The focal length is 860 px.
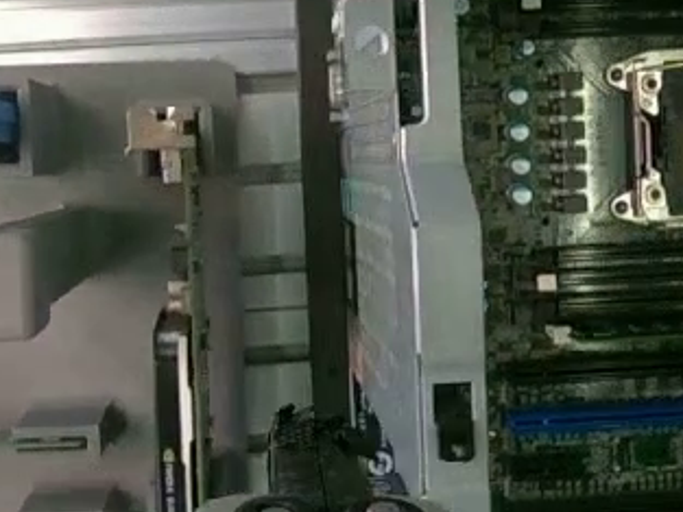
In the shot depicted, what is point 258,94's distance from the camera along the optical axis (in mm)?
370

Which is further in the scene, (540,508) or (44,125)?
(540,508)

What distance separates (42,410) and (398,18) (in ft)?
0.79

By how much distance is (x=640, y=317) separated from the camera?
0.38 metres

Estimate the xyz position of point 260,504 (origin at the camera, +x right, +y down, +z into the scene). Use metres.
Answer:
(-0.011, 0.032, 0.113)

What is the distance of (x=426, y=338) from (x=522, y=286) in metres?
0.16

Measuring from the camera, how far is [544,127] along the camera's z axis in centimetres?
36.5

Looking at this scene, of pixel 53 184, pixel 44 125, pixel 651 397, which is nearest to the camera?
pixel 44 125

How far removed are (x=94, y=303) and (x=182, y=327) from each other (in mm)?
81

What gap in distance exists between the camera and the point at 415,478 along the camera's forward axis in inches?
8.98

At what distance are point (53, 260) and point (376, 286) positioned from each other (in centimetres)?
10.3

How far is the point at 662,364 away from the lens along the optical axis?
0.38 m

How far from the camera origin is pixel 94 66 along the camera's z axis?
1.166 ft

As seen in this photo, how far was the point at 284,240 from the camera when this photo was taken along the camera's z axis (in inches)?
14.89

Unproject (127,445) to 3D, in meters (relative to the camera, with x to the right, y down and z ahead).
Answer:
(-0.093, 0.082, 0.375)

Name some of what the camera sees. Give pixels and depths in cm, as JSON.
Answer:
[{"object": "gpu", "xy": [193, 308], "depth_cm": 29.6}]

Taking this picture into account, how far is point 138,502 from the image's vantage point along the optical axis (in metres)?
0.38

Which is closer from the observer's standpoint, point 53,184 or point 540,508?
point 53,184
